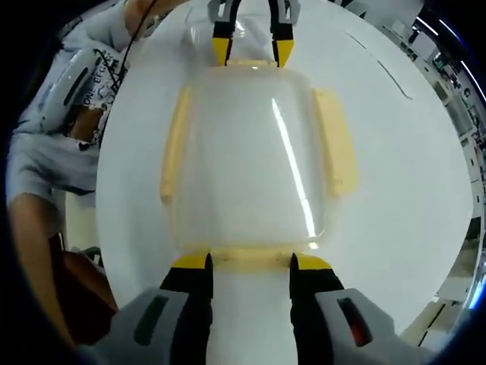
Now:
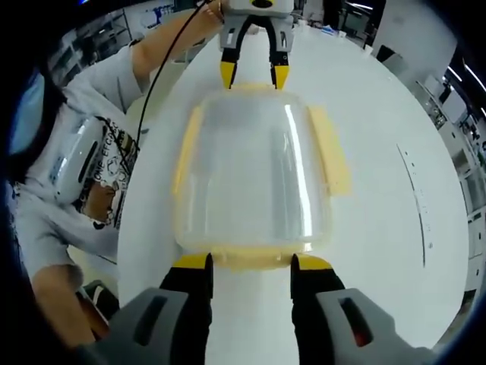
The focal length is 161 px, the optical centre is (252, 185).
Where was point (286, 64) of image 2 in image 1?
moved
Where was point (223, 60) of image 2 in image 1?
moved
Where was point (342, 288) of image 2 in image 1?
on the gripper
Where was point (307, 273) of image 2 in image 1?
on the gripper
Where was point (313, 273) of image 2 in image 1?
on the gripper
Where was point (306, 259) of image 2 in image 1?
on the gripper
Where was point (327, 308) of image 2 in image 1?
on the gripper
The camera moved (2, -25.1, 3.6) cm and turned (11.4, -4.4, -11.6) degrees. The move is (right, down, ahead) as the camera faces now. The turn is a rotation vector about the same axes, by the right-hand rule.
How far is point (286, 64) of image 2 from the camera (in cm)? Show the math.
Match in image 1: it moved, so can't triangulate
Estimated depth: about 17.7 cm
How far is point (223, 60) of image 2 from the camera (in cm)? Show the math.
Match in image 1: it moved, so can't triangulate
Estimated depth: about 17.3 cm
